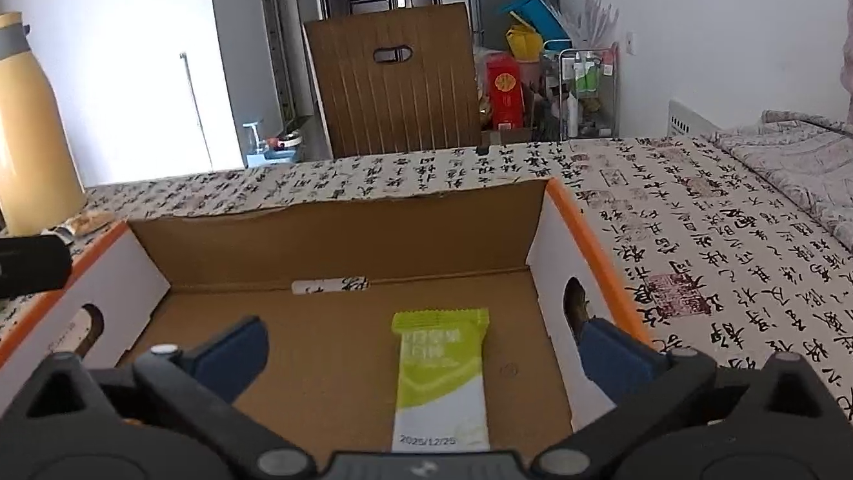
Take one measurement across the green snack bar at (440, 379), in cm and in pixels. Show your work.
True size ≈ 4.2 cm
Endpoints: (397, 379), (483, 379)
Apparent size = 483 - 397 = 86 px
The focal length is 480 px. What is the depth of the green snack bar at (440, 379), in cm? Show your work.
Depth = focal length × true size / apparent size = 480 × 4.2 / 86 = 23.4 cm
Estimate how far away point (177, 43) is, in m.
2.414
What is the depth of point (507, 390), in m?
0.240
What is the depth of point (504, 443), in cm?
20.9
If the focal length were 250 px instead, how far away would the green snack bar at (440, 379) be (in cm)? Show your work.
Depth = focal length × true size / apparent size = 250 × 4.2 / 86 = 12.2 cm
